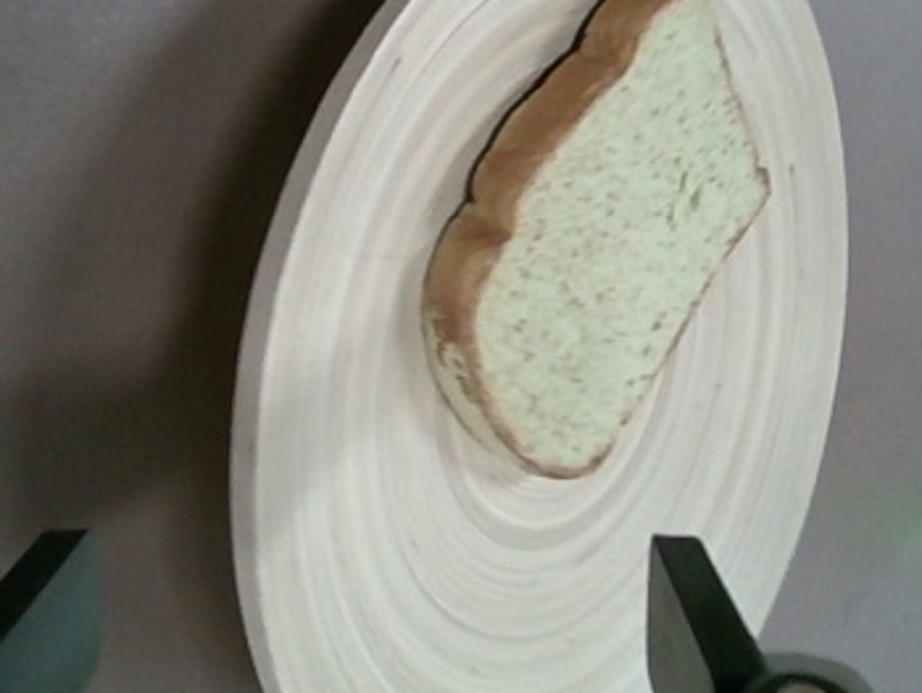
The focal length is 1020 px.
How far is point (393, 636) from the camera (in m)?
0.27
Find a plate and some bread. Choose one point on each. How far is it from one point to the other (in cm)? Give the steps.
Plate: pixel (441, 599), depth: about 29.4 cm
Bread: pixel (617, 185), depth: about 30.5 cm
Gap in the image plane: about 13.1 cm
Depth gap = 30.5 - 29.4 = 1.1 cm
Straight-line distance = sqrt(gap in the image plane^2 + depth gap^2) = sqrt(13.1^2 + 1.1^2) = 13.1 cm
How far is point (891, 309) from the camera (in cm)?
60.3
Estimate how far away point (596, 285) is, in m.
0.31
